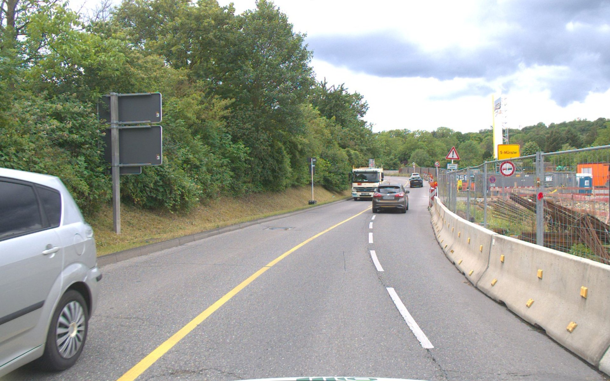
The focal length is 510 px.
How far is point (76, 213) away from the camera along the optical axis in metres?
4.74

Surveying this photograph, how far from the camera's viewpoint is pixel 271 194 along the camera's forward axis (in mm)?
30595

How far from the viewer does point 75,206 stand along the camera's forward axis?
435cm

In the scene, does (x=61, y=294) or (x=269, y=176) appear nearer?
(x=61, y=294)

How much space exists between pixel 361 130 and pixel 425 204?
96.4 feet

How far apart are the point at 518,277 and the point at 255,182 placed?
22.4 metres

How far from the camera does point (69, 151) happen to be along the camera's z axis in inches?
479

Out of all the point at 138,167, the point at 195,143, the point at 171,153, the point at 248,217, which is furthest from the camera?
the point at 195,143

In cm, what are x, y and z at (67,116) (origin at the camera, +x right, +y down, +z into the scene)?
(-601, -167, 1274)

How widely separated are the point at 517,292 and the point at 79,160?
33.7ft

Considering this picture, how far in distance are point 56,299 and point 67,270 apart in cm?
22

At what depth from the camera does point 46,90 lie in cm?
1383

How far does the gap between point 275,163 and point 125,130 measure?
626 inches

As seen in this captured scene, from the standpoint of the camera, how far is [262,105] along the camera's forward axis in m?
28.0

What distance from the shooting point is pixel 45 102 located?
11928 mm

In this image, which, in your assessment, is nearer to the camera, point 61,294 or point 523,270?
point 61,294

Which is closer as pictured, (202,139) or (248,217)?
(248,217)

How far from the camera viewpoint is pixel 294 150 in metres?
33.7

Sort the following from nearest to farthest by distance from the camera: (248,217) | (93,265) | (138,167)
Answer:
(93,265) < (138,167) < (248,217)

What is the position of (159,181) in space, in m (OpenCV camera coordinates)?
(-4.88, -0.18, 16.63)

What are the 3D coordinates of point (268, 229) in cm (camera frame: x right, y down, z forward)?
(-140, 135, 1733)

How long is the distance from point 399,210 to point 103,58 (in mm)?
18817

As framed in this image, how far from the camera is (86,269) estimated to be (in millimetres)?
4307
